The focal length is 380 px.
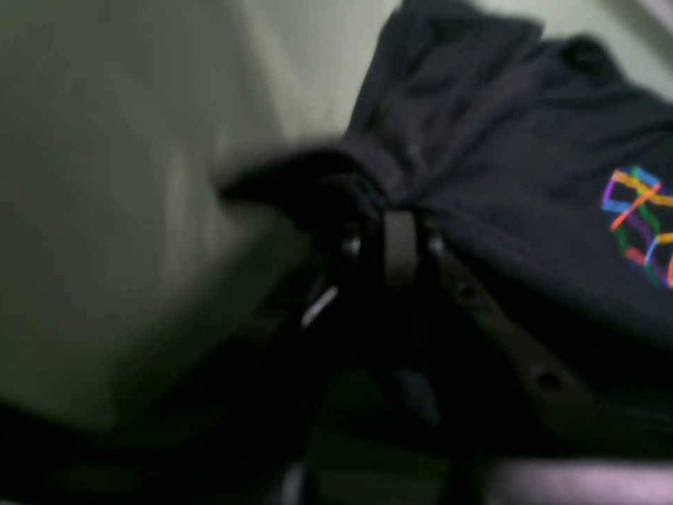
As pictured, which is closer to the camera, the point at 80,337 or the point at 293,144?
the point at 80,337

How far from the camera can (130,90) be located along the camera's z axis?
271mm

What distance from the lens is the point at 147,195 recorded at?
258 mm

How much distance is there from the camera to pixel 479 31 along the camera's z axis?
35.5 cm

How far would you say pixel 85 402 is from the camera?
0.744 feet

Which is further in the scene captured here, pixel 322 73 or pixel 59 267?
pixel 322 73

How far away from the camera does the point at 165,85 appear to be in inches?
10.94

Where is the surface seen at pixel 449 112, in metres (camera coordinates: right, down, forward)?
(0.097, -0.119, 0.317)

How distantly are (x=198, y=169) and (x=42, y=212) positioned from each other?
0.089 metres

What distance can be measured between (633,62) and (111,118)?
581mm

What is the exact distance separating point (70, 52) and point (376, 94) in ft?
0.683

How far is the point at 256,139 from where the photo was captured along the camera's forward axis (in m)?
0.286

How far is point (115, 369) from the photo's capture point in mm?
234

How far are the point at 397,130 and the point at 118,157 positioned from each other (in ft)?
0.634

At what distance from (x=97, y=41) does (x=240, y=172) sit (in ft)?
0.411

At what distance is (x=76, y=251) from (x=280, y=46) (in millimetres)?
207

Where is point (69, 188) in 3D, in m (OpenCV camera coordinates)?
(-0.159, -0.039, 0.248)

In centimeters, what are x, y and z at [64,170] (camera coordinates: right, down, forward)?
(-16.3, -4.9, 25.0)

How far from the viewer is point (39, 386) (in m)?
0.223

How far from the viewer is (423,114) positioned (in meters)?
0.310

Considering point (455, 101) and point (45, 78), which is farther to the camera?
point (455, 101)
